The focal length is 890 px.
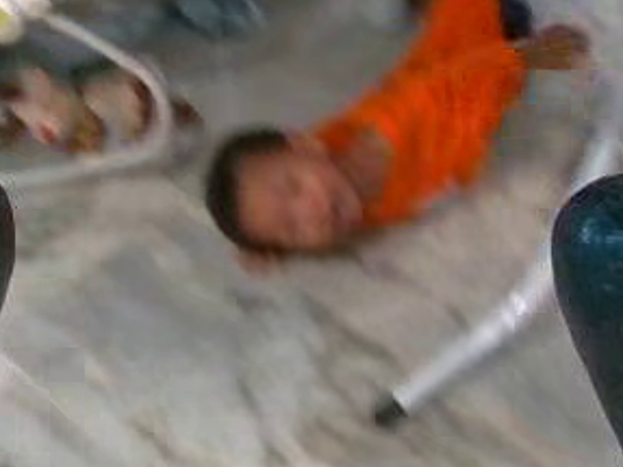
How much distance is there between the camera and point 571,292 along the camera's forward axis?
0.10m

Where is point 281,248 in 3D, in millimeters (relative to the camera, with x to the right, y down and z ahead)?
(-38, 17, 1072)

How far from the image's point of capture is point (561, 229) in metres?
0.11

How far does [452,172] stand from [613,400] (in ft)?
3.54

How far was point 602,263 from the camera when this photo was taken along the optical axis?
94 mm

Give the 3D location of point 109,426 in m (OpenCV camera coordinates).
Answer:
(-0.220, 0.209, 0.966)

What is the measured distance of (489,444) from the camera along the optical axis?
987mm

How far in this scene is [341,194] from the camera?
3.365 feet

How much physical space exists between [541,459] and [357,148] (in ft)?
1.30

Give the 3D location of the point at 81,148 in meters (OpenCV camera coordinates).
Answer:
(-0.332, -0.122, 1.250)

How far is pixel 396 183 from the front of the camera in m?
1.10

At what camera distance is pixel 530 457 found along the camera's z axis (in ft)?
3.22

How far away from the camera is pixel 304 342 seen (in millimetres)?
1059

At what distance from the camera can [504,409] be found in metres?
1.02
